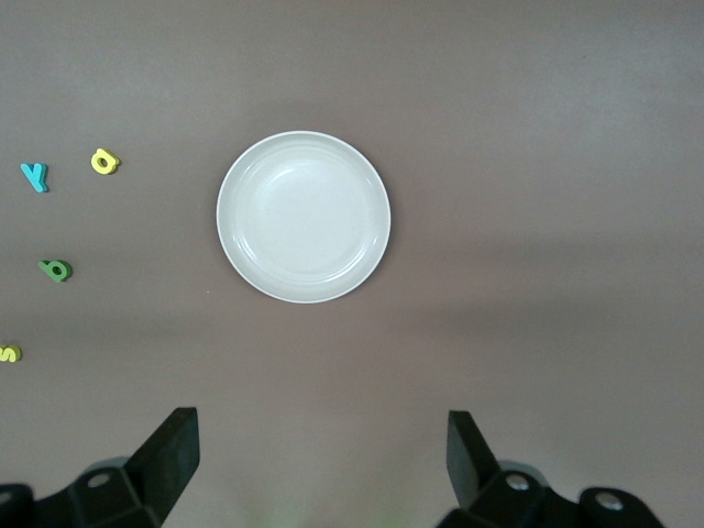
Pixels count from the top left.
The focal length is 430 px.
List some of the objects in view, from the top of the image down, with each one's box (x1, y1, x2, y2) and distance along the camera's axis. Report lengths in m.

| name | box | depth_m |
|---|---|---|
| white plate | [217, 131, 391, 302] | 0.502 |
| yellow letter | [91, 148, 121, 175] | 0.490 |
| yellow letter | [0, 345, 22, 363] | 0.541 |

